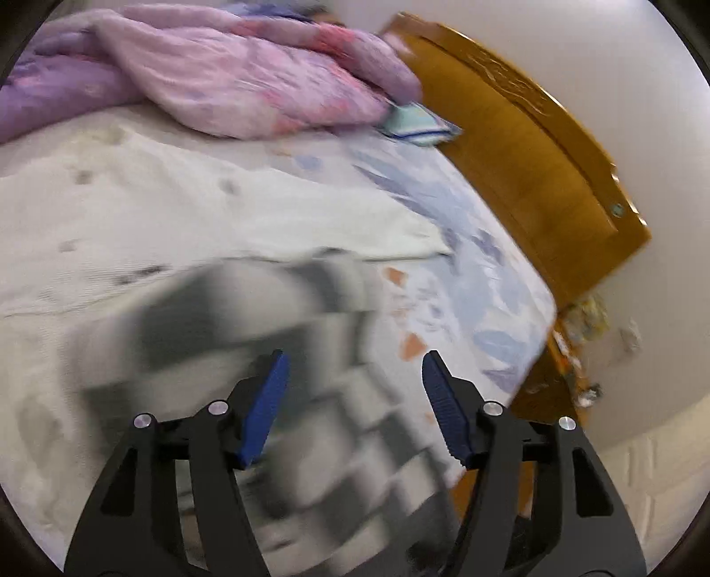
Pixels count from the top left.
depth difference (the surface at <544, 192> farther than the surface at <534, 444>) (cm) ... 79.1
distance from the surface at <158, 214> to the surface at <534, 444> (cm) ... 40.4
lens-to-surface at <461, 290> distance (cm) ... 57.6
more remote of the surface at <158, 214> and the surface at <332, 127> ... surface at <332, 127>
